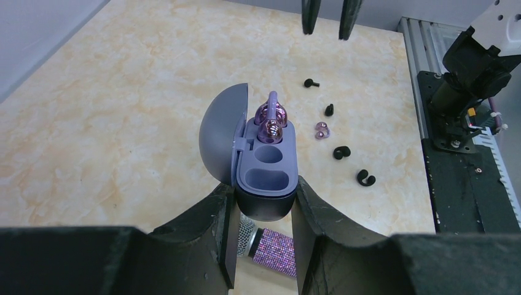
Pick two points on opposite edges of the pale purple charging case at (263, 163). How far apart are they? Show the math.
True size ≈ 5.6 cm
Endpoints: (212, 102), (293, 199)
Size in the image = sqrt((293 - 212)^2 + (199 - 102)^2) = 126 px
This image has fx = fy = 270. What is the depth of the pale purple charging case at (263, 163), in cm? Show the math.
Depth = focal length * true size / size in the image = 270 * 5.6 / 126 = 12.0 cm
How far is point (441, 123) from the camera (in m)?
0.464
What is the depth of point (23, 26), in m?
0.481
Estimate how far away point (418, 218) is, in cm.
37.6
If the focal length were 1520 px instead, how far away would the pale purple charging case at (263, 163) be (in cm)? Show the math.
Depth = focal length * true size / size in the image = 1520 * 5.6 / 126 = 67.6 cm
